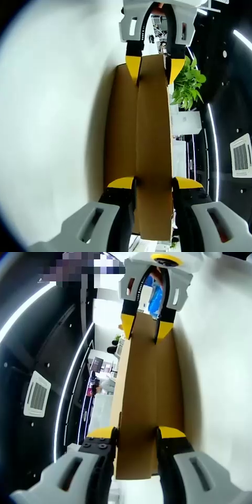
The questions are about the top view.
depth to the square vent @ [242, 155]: 52 inches.
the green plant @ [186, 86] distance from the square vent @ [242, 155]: 94 inches.
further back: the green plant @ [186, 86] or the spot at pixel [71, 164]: The green plant @ [186, 86].
